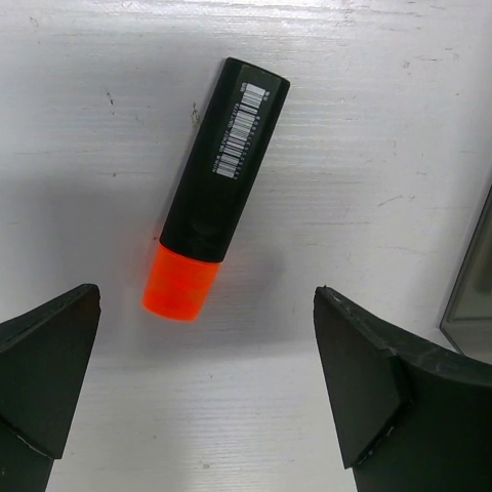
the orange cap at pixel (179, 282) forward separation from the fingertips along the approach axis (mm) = 12
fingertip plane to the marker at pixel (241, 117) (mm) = 42
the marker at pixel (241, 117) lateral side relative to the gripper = right
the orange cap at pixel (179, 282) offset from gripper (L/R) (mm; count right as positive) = -11
